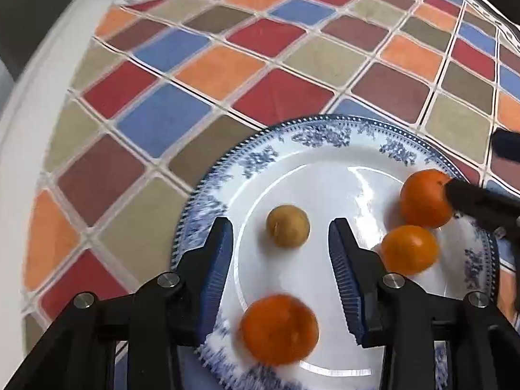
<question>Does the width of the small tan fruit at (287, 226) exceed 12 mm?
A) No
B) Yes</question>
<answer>B</answer>
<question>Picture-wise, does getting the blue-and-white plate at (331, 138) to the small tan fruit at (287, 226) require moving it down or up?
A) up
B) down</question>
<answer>B</answer>
